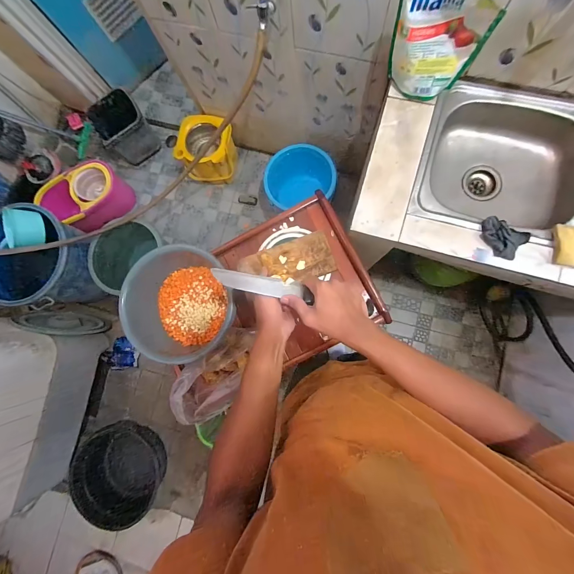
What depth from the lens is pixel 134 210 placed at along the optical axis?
1577mm

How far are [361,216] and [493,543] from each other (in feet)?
2.271

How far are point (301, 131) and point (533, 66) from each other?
799 mm

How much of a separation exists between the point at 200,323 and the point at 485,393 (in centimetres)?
68.6

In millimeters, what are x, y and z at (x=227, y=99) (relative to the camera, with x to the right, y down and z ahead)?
(-246, -771, 1169)

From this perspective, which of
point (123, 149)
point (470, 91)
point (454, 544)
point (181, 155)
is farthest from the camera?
point (123, 149)

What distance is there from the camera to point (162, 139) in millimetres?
1663

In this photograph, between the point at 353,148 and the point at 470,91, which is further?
the point at 353,148

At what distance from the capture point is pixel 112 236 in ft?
4.170

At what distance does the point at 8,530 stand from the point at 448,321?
2275 millimetres

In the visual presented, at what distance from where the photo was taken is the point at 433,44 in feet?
2.180

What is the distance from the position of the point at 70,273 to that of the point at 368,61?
138.7 cm

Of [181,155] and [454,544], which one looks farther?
[181,155]

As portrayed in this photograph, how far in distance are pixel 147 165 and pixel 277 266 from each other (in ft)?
4.850

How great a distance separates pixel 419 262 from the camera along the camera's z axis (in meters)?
1.376

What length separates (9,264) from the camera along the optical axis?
1238mm

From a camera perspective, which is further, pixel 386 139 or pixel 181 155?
pixel 181 155

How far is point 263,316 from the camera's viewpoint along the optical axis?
0.444m

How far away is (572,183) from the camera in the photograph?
0.760 m

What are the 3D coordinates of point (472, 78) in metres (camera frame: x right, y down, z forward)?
(0.489, -0.549, 0.747)

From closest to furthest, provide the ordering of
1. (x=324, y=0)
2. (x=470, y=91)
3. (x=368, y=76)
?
(x=324, y=0)
(x=470, y=91)
(x=368, y=76)

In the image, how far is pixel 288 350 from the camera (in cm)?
83.6

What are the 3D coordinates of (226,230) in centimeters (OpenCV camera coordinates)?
(-32.5, -30.6, 153.5)
